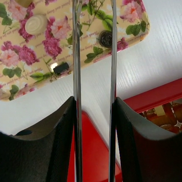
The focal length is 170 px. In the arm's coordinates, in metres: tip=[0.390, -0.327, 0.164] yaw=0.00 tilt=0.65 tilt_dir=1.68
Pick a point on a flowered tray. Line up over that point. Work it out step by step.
Flowered tray: pixel (13, 84)
Where the gripper would land: (102, 71)
Offset right in the picture ≈ -0.163 m
Offset up in the picture ≈ -0.027 m
Picture right, in the arm's axes = (cos(yaw), sin(yaw)) = (cos(0.00), sin(0.00)) = (1.000, 0.000)
Picture up, in the arm's axes = (-sin(yaw), cos(yaw)) = (0.000, 1.000)
Move = offset right · picture right + offset up · picture up = -0.163 · (1.000, 0.000) + (-0.027) · (0.000, 1.000) = (-0.163, -0.027) m
Target = tip + move = (0.390, -0.327) + (-0.163, -0.027) = (0.227, -0.354) m
Length of the move = √((-0.163)² + (-0.027)²) = 0.165 m
Lined up already (within 0.02 m)? 0.165 ≥ 0.02, so no
